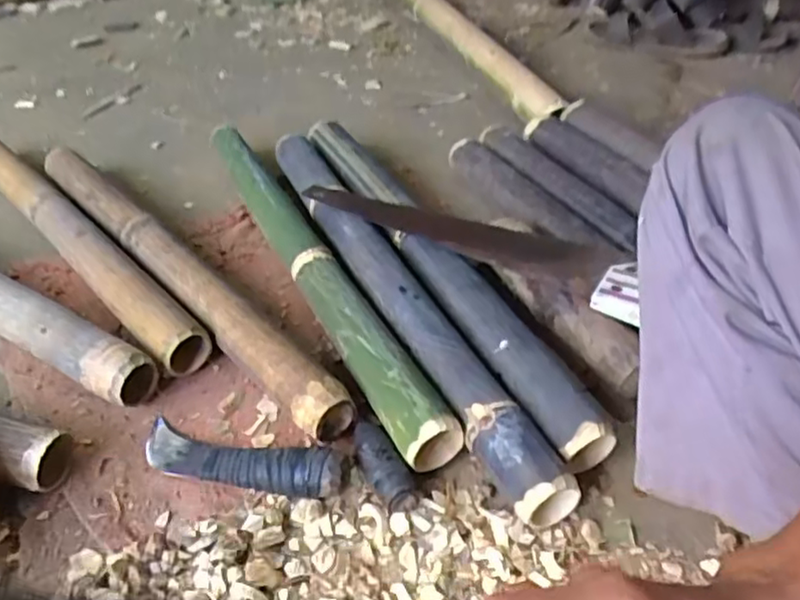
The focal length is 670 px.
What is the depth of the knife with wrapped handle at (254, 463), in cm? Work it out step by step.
Edges: (146, 441), (341, 480)
Real size ~ 18.3 cm
Size in the image = sqrt((341 - 146)**2 + (480 - 441)**2) = 199 px
Depth = focal length * real size / size in the image = 670 * 18.3 / 199 = 61.6 cm
